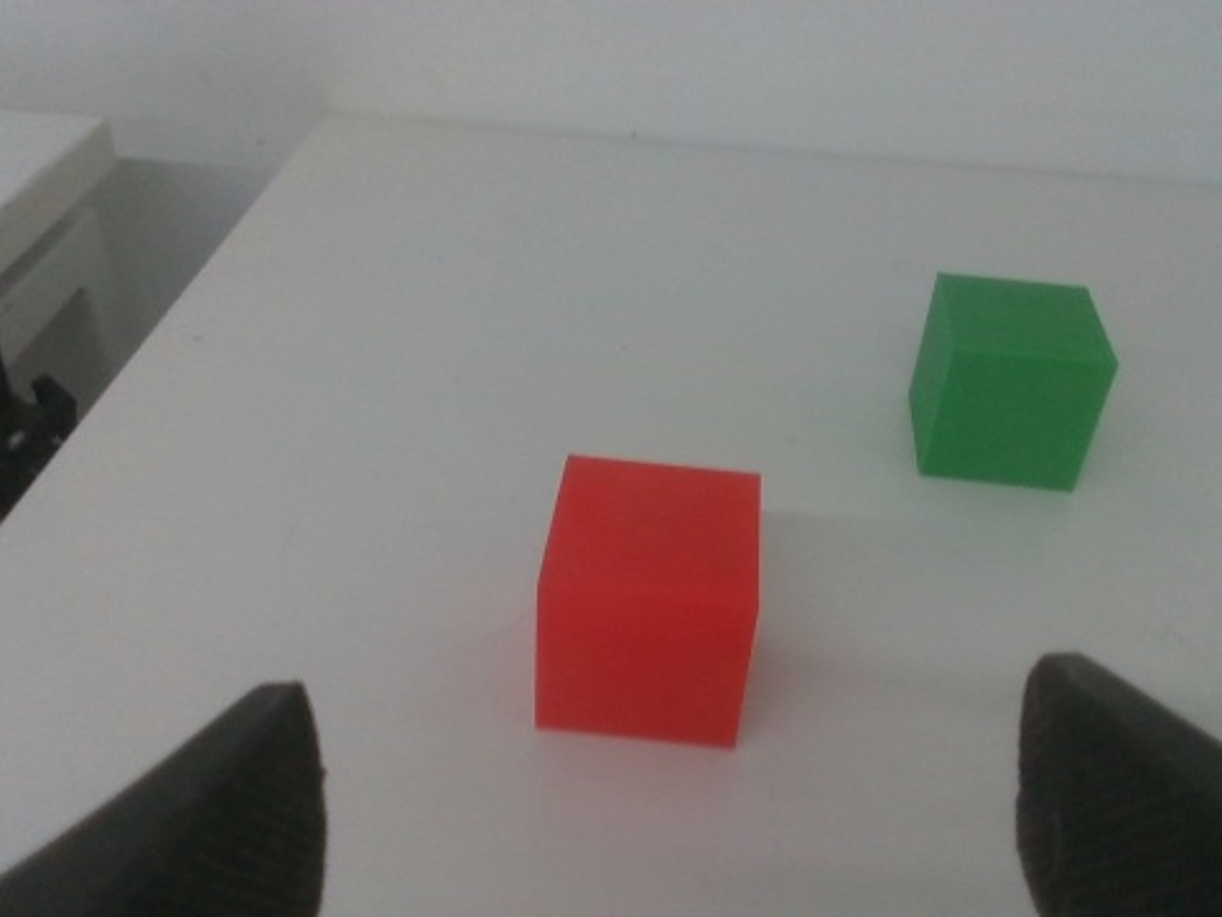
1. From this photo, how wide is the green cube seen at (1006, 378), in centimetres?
about 6.2 centimetres
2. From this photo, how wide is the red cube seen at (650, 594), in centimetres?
about 4.9 centimetres
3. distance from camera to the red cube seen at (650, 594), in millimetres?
about 258 millimetres
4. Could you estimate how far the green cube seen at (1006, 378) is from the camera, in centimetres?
about 35.1 centimetres
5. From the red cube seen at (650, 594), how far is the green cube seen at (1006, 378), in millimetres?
about 153 millimetres
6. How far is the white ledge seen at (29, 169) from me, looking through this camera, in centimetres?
about 51.7 centimetres
